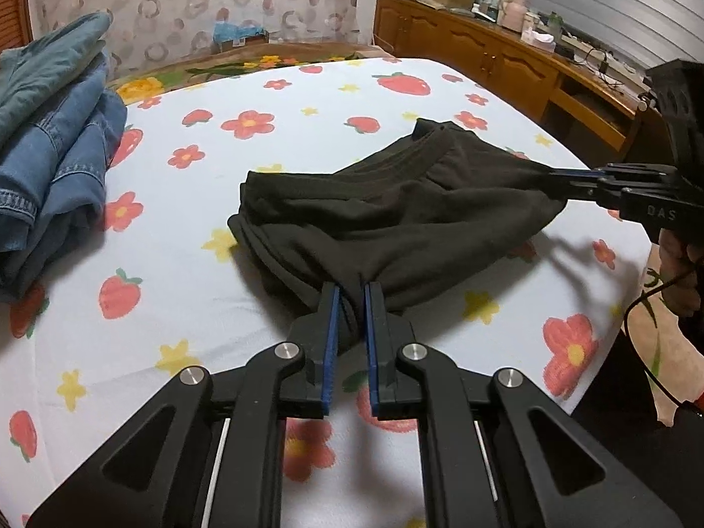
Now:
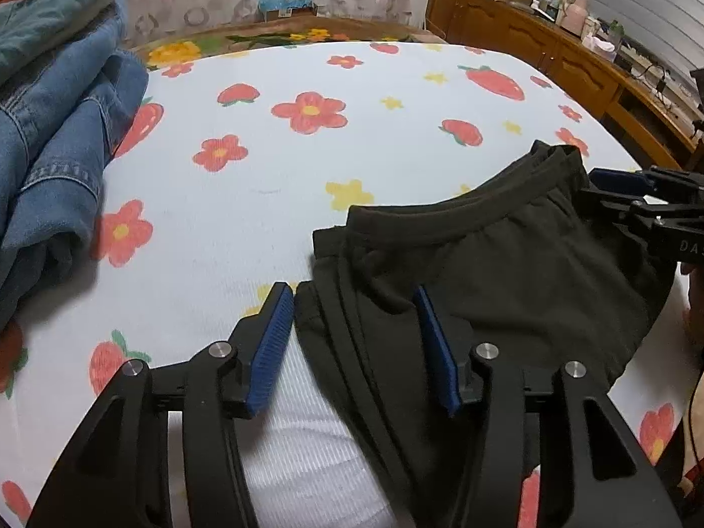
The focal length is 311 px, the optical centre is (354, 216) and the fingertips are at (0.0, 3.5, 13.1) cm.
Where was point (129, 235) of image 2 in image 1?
[126, 212]
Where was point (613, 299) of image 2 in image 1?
[507, 234]
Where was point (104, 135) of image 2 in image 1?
[104, 149]
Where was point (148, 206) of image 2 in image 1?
[139, 194]
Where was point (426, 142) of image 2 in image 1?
[334, 135]
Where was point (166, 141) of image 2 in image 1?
[146, 153]
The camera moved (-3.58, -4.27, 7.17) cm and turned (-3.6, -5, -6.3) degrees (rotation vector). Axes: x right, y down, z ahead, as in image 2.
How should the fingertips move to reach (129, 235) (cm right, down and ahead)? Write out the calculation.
Match in image 1: (126, 212)
Lens distortion: too large to triangulate
Estimated depth: about 12.9 cm
Right of the camera: about -11.6 cm
Down from the camera: about 1.0 cm
From the fingertips = (right, down, depth) - fingertips = (-11.6, 1.0, 12.9) - (0.0, 3.5, 13.1) = (-11.6, -2.5, -0.2) cm
Would closing now pinch that exact spot? no
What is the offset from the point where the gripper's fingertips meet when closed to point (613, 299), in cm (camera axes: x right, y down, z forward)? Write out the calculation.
Match in image 1: (507, 234)
Lens distortion: too large to triangulate
Estimated depth: about 12.9 cm
Right of the camera: about 15.2 cm
Down from the camera: about 4.9 cm
From the fingertips = (right, down, depth) - fingertips = (15.2, 4.9, 12.9) - (0.0, 3.5, 13.1) = (15.2, 1.4, -0.2) cm
Would closing now pinch that exact spot? no
